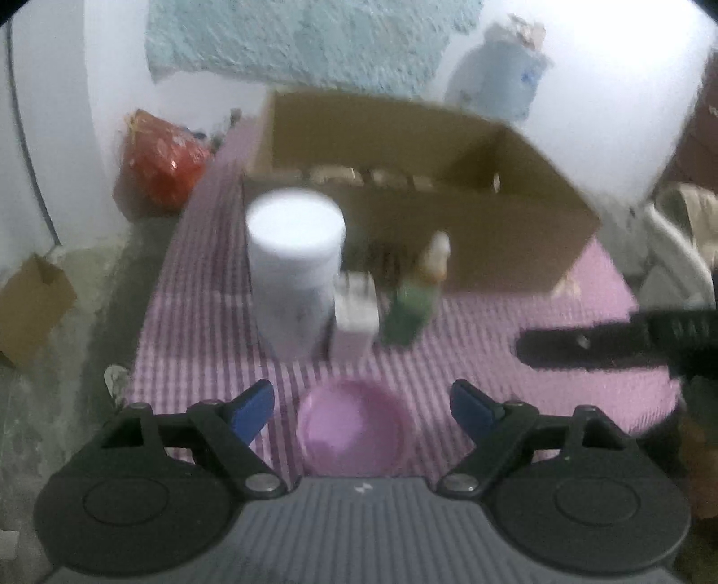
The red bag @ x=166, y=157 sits 82.3 cm from the camera.
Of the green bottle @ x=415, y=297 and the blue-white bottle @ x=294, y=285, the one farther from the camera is the green bottle.
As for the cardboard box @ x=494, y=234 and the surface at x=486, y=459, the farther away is the cardboard box @ x=494, y=234.
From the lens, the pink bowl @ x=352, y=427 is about 20.4 cm away.
